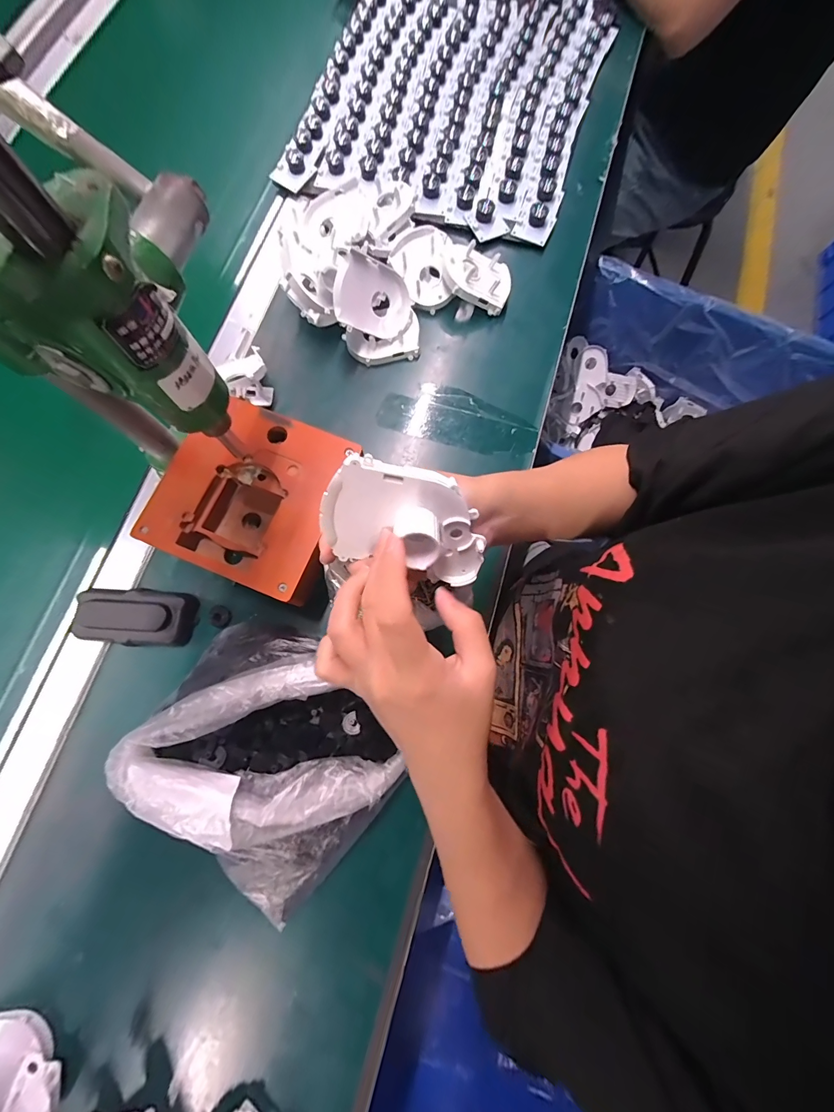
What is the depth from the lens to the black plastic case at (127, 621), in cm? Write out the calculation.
Edge pixels: (73, 618), (197, 617)
Actual size parallel to the image plane ~ 11.8 cm
Size in pixels = sqrt((197 - 73)**2 + (618 - 617)**2) = 124 px
Focal length ~ 380 px
Depth = focal length * actual size / size in pixels = 380 * 11.8 / 124 = 36.2 cm
